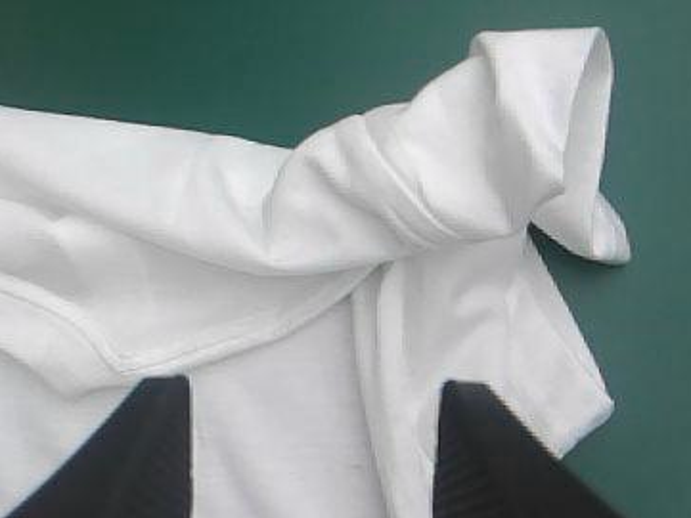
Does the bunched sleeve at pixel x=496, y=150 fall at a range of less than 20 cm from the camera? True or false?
false
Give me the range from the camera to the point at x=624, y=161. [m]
0.333 m
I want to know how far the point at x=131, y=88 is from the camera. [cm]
36.8 cm
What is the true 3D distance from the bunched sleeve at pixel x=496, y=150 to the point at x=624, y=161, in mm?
81 mm
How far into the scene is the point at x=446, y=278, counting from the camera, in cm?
31.3 cm
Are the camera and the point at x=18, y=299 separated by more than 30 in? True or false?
false
